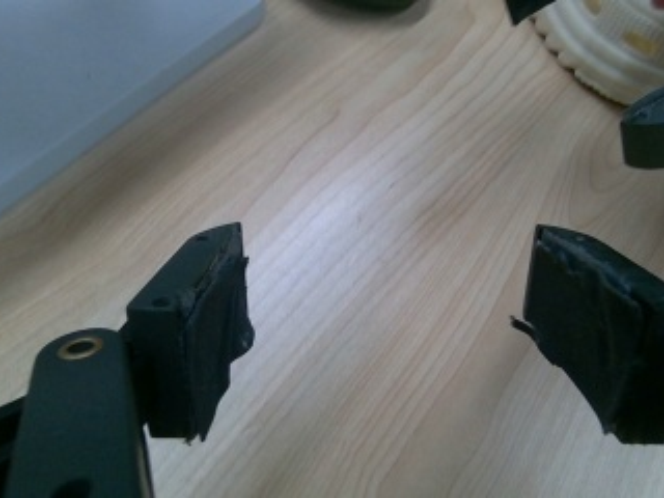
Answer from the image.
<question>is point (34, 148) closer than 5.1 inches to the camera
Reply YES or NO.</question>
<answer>NO.</answer>
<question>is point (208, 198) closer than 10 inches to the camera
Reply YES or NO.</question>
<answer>YES.</answer>
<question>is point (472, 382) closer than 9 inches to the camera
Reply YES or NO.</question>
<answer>YES.</answer>
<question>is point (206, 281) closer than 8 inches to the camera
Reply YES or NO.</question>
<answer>YES.</answer>
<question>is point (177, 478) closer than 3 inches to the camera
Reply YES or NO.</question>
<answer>NO.</answer>
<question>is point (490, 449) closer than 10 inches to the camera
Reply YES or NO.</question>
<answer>YES.</answer>
